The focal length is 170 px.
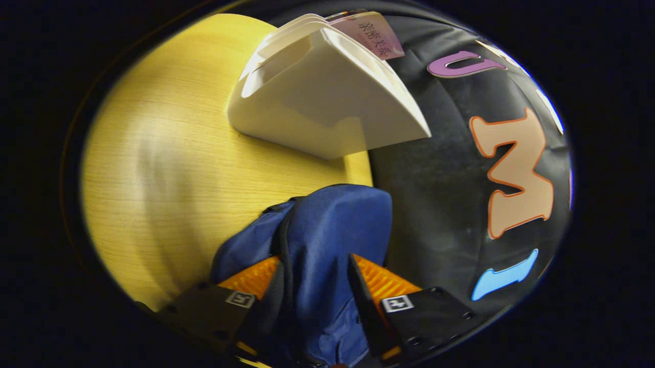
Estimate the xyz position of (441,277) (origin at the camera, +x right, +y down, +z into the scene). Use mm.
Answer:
(356, 311, 343)

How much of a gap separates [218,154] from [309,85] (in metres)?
0.117

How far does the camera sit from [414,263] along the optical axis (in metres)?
0.416

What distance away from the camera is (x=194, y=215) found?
10.9 cm

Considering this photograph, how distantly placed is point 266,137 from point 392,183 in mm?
427

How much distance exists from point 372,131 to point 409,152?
0.310m

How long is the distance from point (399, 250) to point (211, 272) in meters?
0.515

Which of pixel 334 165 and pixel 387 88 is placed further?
pixel 334 165

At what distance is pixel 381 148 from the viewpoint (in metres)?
0.524

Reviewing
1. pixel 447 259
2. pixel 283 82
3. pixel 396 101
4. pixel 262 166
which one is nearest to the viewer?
pixel 283 82

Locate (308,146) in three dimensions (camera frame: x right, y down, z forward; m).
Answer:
(-0.029, -0.076, 0.250)

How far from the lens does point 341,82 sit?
11.1 centimetres

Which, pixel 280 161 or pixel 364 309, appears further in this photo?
pixel 280 161

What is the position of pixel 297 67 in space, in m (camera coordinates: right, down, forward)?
(-0.022, -0.103, 0.089)

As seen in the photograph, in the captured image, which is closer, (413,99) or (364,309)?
(364,309)

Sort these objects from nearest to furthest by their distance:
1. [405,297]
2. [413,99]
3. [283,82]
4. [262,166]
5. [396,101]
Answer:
[405,297] < [283,82] < [396,101] < [262,166] < [413,99]

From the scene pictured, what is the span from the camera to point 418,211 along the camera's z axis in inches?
17.02

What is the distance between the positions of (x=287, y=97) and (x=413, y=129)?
0.183 metres

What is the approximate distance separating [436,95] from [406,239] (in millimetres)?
552

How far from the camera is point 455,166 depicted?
352 millimetres

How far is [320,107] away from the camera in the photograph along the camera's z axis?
0.147 metres

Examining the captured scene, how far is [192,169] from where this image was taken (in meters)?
0.114

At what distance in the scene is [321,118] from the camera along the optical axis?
0.172 meters
